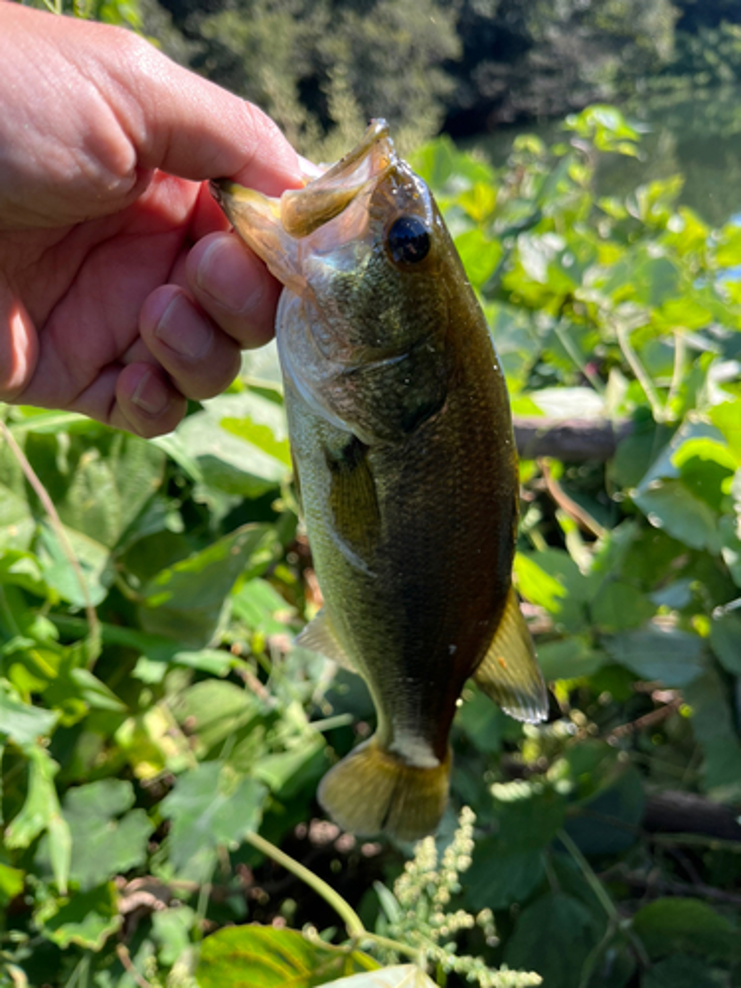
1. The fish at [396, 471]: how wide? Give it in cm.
To fit around the fish at [396, 471], the fingers should spread 6.6 cm.
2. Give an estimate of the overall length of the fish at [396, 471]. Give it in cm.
Based on the photo, the length of the fish at [396, 471] is estimated at 21.0 cm.
